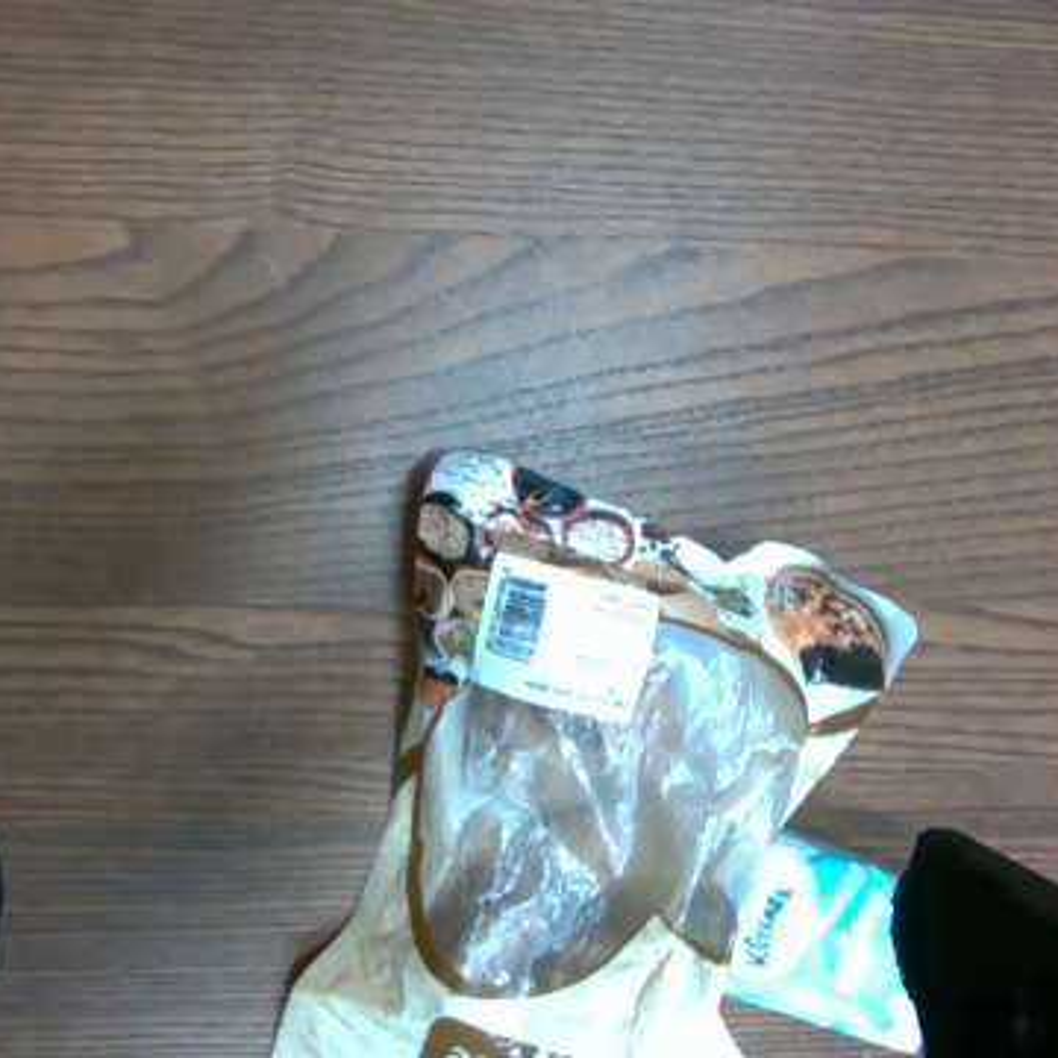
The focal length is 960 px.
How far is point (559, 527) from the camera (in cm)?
27.5
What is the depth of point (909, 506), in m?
0.329
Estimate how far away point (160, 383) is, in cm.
30.2
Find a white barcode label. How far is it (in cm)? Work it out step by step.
Location: (568, 621)
Edges: (482, 619), (648, 660)
Size in pixels = √((648 − 482)² + (660 − 619)²) = 171 px
Actual size ≈ 4.8 cm
Depth = focal length × actual size / size in pixels = 960 × 4.8 / 171 = 26.9 cm
